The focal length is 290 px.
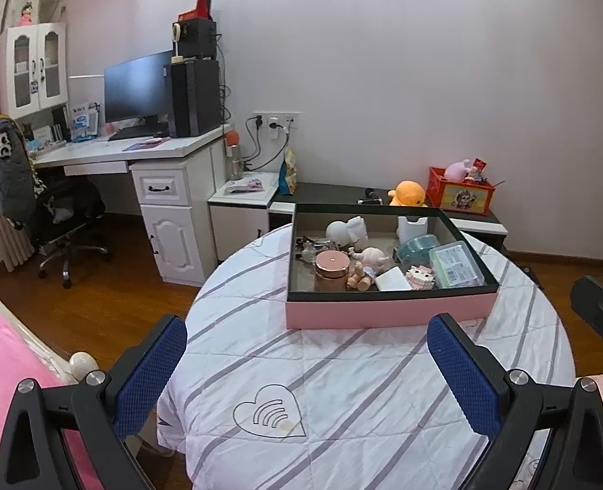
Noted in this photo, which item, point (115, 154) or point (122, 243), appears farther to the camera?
point (122, 243)

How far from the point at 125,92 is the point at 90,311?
124.3 cm

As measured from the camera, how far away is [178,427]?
266 millimetres

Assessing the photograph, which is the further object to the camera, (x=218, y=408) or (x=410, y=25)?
(x=410, y=25)

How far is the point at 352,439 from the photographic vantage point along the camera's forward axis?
22.3 centimetres

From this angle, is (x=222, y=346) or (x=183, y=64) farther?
(x=183, y=64)

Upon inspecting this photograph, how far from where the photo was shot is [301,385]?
0.903ft

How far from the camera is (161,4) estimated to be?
111.2 centimetres

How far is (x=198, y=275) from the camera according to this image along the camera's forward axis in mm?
1401

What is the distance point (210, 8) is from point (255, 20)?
0.828 feet

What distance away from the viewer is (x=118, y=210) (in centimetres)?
194.4

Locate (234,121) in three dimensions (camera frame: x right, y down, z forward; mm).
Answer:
(-375, -679, 1473)

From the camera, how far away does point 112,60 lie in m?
1.326

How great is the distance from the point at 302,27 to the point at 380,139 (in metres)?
0.725

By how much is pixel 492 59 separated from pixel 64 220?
2.552 metres

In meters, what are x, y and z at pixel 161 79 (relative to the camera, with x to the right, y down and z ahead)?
(-0.752, -0.871, 1.238)

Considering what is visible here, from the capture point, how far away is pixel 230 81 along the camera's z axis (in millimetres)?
1359
